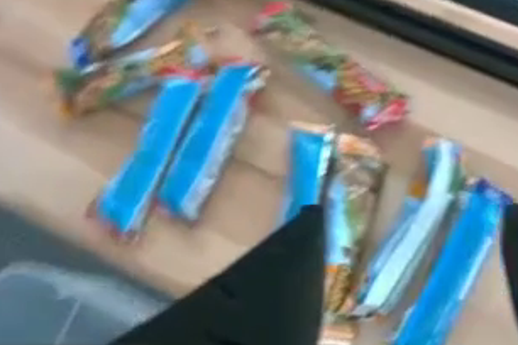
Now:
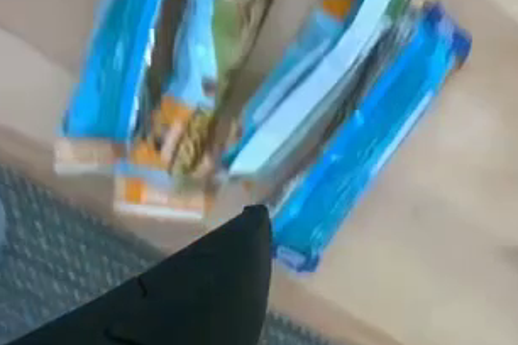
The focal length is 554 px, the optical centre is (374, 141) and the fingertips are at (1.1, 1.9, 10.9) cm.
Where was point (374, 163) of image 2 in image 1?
[461, 289]
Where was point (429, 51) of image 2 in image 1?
[483, 209]
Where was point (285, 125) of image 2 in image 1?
[395, 269]
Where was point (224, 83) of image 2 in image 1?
[355, 249]
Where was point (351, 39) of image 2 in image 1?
[427, 209]
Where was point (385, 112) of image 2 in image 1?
[461, 253]
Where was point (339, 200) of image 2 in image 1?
[440, 320]
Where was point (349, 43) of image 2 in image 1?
[427, 211]
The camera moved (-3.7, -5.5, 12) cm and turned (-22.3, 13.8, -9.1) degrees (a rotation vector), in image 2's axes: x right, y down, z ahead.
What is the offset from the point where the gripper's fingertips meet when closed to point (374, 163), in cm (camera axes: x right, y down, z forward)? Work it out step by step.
In image 1: (461, 289)
Lens distortion: small
Corrected for the turn = (461, 289) rotated by (22.3, -13.8, 9.1) degrees = (318, 70)
Parallax in y = 70 − 163 = -93 px
Pixels from centre = 70 − 141 = -71 px
Depth = (focal length × move down − pixels from centre × move ahead) / parallax = (554 × (-5.5) − (-71) × 12) / (-93) = (-3047 − (-852)) / (-93) = -2195 / (-93) = 23.6 cm
Right of the camera = (x − centre x) × depth / focal length = (374 − 374) × 23.6 / 554 = 0.0 cm
Down from the camera = (y − centre y) × depth / focal length = (163 − 141) × 23.6 / 554 = 0.9 cm
From the fingertips = (right, down, depth) − fingertips = (0.0, 0.9, 23.6) − (1.1, 1.9, 10.9) = (-1.1, -1.0, 12.7) cm
If I closed now, would that point be between the fingertips? no
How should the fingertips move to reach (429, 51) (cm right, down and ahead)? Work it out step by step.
In image 1: (483, 209)
Lens distortion: small
Corrected for the turn = (483, 209) rotated by (22.3, -13.8, 9.1) degrees = (353, -4)
Parallax in x = 353 − 429 = -76 px
Pixels from centre = 353 − 374 = -21 px
Depth = (focal length × move right − pixels from centre × move ahead) / parallax = (554 × (-3.7) − (-21) × 12) / (-76) = (-2049.8 − (-252)) / (-76) = -1797.8 / (-76) = 23.7 cm
Right of the camera = (x − centre x) × depth / focal length = (429 − 374) × 23.7 / 554 = 2.4 cm
Down from the camera = (y − centre y) × depth / focal length = (51 − 141) × 23.7 / 554 = -3.9 cm
From the fingertips = (right, down, depth) − fingertips = (2.4, -3.9, 23.7) − (1.1, 1.9, 10.9) = (1.3, -5.8, 12.8) cm
If I closed now, would that point be between the fingertips? no
